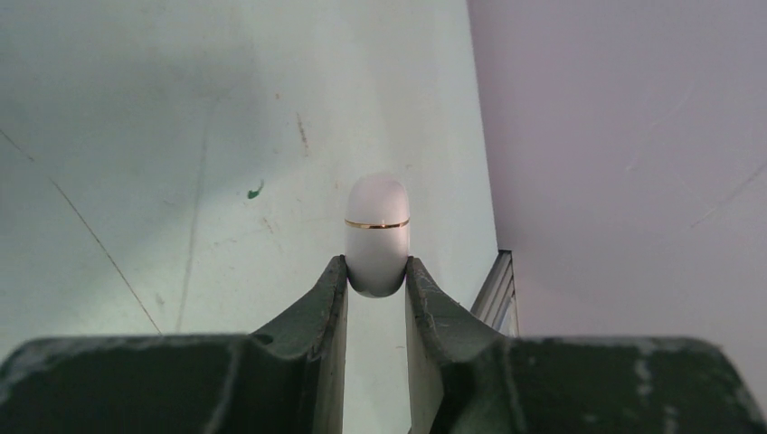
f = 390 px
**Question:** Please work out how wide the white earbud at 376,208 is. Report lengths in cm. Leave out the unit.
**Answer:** 2.1

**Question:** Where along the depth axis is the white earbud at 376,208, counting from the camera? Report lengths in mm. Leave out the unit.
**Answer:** 128

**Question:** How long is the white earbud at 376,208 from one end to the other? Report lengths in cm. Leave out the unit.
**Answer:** 4.2

